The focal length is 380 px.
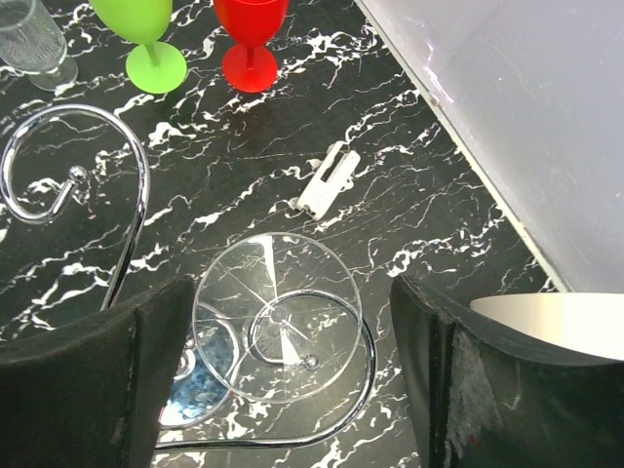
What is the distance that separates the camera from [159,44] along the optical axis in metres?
0.498

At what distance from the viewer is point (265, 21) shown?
38.4 cm

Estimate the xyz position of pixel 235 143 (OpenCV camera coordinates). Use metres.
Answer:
(-0.100, -0.121, 0.496)

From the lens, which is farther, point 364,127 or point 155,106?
point 364,127

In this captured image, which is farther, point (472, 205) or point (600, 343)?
point (472, 205)

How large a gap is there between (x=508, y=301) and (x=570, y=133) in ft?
0.753

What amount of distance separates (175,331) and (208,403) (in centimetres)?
33.5

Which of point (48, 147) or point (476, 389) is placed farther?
point (48, 147)

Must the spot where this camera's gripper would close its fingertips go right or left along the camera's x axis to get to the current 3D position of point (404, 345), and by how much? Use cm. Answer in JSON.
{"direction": "right", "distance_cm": 3.8}

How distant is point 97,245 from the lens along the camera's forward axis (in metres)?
0.444

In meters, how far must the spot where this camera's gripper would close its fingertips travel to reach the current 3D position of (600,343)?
0.278

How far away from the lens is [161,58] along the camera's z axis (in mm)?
495

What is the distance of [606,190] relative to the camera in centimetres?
44.3

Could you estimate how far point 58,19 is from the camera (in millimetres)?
484

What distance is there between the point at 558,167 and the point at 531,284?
165 mm

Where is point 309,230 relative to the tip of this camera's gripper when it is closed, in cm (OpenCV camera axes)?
(0.4, -2.6, 34.3)

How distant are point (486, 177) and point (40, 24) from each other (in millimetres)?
568

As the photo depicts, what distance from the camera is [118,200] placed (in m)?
0.457

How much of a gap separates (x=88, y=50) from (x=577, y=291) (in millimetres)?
739

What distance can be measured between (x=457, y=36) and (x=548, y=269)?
346mm

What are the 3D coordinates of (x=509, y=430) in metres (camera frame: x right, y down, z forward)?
(0.034, 0.034, 0.066)

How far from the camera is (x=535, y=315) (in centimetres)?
33.2

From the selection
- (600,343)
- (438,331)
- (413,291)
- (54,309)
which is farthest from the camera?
(54,309)

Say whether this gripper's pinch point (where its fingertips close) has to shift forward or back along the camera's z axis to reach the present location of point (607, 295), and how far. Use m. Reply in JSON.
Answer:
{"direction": "forward", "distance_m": 0.148}

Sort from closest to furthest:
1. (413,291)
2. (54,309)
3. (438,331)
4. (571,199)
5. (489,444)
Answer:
(489,444)
(438,331)
(413,291)
(54,309)
(571,199)

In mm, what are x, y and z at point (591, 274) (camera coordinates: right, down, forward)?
(383, 51, 521)

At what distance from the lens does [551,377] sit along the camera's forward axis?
0.175ft
